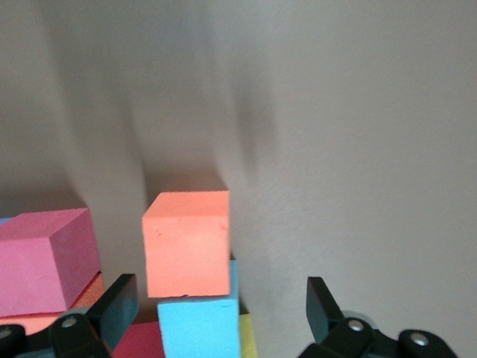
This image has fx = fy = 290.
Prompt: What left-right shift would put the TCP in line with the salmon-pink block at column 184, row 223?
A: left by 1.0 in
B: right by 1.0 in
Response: A

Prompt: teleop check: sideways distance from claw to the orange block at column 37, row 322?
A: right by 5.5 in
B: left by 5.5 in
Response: B

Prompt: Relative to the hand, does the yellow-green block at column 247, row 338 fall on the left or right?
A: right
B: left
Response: A

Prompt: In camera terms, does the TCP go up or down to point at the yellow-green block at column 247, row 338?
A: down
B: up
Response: A

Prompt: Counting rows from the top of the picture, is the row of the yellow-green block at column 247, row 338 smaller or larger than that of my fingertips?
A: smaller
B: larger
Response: B

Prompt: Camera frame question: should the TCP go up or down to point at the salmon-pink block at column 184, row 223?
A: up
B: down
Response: A

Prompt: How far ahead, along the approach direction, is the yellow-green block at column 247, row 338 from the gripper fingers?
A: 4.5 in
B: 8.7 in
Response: A

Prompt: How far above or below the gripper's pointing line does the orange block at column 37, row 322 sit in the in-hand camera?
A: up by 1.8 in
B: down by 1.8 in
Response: B

